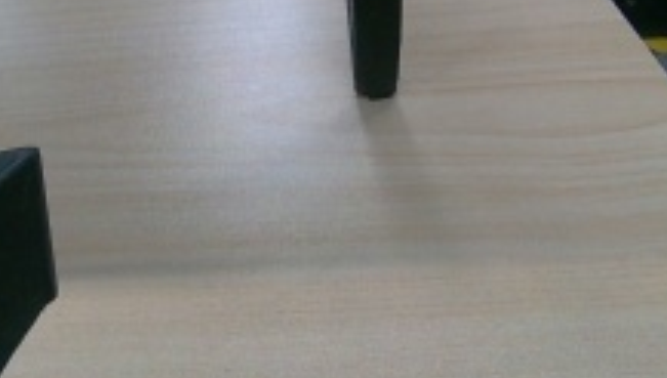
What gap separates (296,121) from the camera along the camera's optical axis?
0.422 ft

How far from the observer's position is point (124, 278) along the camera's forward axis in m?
0.103

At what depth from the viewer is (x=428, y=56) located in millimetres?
142

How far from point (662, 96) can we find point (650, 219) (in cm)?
3.4

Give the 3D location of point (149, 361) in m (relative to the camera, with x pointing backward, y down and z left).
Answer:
(-0.093, 0.023, 0.025)

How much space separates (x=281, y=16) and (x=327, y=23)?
0.47 inches

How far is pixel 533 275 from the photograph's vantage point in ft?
0.331

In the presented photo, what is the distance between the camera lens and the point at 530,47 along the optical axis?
143 millimetres

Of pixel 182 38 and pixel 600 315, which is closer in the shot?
pixel 600 315

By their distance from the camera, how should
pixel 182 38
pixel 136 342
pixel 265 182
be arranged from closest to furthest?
pixel 136 342 → pixel 265 182 → pixel 182 38

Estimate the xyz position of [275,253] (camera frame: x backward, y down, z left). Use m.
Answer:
(-0.106, 0.010, 0.009)

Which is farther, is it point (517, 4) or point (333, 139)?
point (517, 4)

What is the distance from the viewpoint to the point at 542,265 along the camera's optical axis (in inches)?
4.02

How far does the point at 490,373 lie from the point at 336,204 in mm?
37

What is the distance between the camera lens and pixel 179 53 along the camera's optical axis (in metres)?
0.148

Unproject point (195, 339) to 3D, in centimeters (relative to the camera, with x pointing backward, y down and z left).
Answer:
(-9.6, 2.1, 1.9)

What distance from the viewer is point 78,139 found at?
12.8cm

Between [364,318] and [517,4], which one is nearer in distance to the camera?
[364,318]

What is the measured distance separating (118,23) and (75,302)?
0.083 meters

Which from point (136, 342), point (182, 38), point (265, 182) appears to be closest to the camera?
point (136, 342)

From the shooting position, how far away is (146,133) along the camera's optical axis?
5.05 inches

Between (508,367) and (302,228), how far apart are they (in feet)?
0.122

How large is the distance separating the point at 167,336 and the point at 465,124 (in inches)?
2.58
